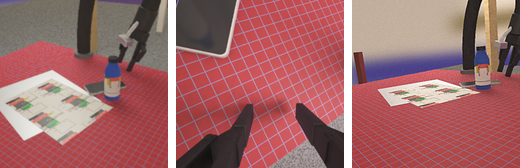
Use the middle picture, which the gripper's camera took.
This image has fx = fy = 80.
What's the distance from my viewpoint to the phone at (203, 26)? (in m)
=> approximately 0.114 m
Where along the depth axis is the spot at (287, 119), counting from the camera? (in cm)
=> approximately 12.3 cm
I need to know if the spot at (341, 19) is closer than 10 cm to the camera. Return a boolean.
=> false
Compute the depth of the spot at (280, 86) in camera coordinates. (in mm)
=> approximately 126 mm
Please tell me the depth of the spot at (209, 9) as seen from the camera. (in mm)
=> approximately 117 mm
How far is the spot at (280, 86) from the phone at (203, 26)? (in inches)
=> approximately 5.0 in
